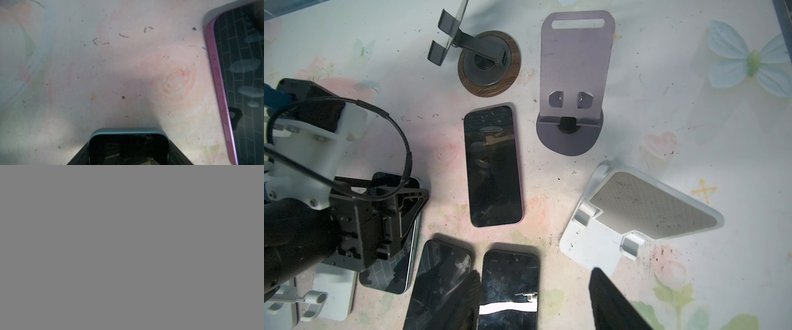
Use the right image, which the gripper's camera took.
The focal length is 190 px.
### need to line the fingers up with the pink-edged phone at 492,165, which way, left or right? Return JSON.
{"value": "left"}

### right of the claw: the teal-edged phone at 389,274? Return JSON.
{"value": false}

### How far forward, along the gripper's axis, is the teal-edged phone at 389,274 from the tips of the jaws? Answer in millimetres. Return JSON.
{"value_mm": 106}

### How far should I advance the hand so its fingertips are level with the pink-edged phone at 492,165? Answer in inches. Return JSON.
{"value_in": 6.3}

